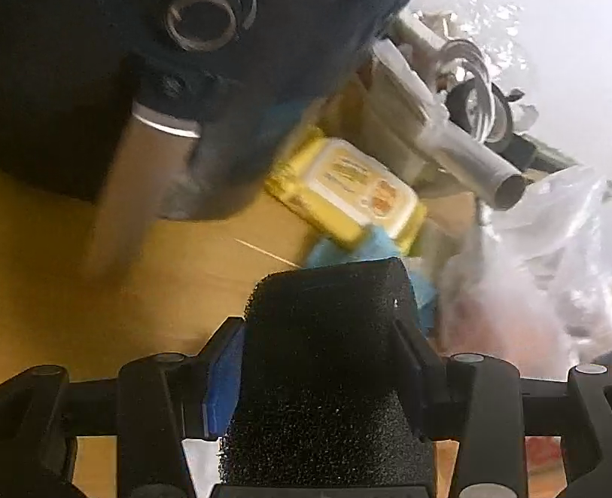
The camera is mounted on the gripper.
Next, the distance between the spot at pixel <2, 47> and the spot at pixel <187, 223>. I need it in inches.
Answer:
Best guess: 7in.
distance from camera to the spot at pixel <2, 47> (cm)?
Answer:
28cm or so.
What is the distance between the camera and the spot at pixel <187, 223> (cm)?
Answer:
Roughly 40cm from the viewpoint.
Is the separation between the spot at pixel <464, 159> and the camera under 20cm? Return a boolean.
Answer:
False
